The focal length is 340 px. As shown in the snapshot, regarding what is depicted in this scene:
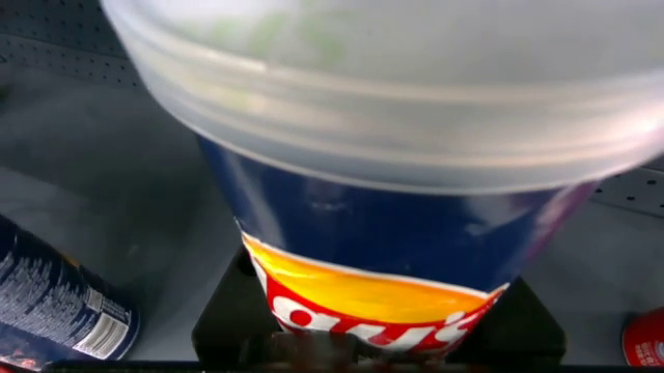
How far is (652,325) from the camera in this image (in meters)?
0.221

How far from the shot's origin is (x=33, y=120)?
0.414m

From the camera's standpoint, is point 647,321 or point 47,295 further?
point 647,321

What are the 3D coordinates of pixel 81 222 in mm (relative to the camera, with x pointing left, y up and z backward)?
(233, -33, -320)

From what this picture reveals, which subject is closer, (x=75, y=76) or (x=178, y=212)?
(x=178, y=212)

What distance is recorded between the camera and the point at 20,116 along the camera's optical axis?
16.51 inches

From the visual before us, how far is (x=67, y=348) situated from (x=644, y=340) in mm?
355

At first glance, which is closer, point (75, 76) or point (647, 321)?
point (647, 321)

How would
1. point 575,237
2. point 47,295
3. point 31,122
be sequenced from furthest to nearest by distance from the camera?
1. point 31,122
2. point 575,237
3. point 47,295

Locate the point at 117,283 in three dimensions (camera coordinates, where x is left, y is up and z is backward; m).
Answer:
(0.174, -0.079, -0.280)

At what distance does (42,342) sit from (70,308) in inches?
0.71

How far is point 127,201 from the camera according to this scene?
0.331 metres

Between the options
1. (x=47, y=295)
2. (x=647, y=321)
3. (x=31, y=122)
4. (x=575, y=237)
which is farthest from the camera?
(x=31, y=122)

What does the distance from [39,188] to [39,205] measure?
0.99 inches

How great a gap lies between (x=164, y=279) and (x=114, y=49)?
0.281 meters

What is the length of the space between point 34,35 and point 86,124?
138mm

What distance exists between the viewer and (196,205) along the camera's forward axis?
32.1cm

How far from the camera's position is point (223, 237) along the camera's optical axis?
0.980 ft

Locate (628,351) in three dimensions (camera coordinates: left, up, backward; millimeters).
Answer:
(-205, -112, -230)

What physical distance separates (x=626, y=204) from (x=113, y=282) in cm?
44.4

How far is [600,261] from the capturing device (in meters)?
0.273

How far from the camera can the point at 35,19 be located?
394mm

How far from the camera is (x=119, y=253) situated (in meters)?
0.297
